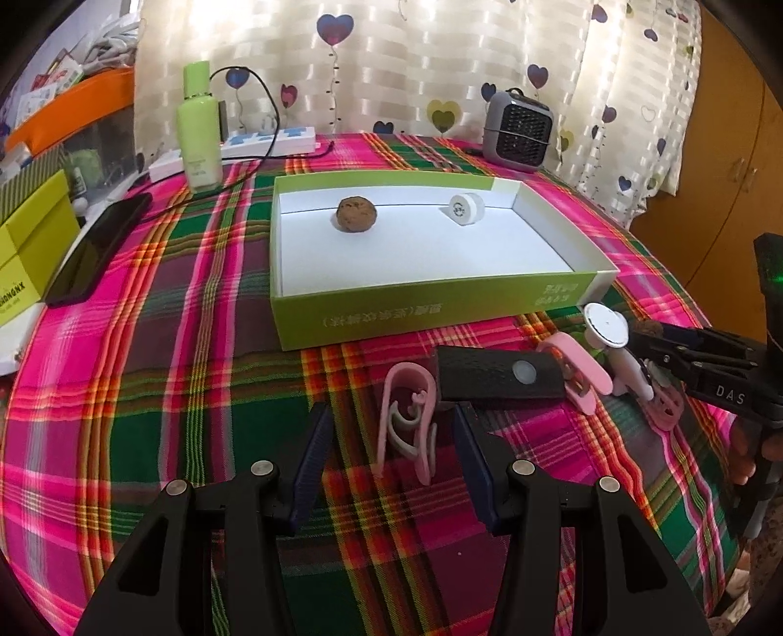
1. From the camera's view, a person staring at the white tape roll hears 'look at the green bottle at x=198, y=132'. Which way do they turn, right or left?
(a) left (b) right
(a)
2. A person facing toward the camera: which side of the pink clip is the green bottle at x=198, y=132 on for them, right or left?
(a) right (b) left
(a)
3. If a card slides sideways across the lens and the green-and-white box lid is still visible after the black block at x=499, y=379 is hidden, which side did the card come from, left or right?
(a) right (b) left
(a)
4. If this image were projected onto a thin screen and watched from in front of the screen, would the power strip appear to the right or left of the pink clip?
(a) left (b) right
(a)
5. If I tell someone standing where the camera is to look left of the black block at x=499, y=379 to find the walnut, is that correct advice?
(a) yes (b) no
(a)
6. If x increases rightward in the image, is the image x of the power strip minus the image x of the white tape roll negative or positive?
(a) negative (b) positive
(a)
